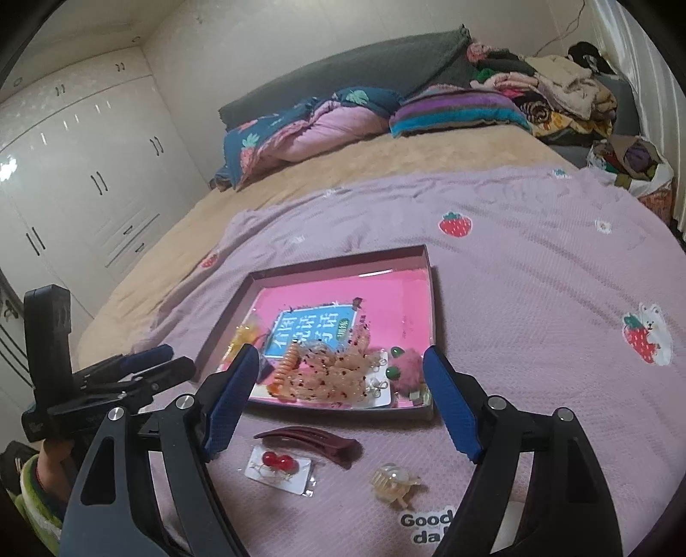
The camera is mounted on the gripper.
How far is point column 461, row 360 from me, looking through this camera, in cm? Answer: Maybe 23.7 cm.
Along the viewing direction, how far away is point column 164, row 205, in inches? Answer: 83.1 in or so.
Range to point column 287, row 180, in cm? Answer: Estimated at 104.7 cm.
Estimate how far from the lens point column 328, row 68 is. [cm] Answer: It's roughly 150.0 cm from the lens.
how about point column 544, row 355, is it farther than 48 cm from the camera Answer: no
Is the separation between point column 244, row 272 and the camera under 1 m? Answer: yes
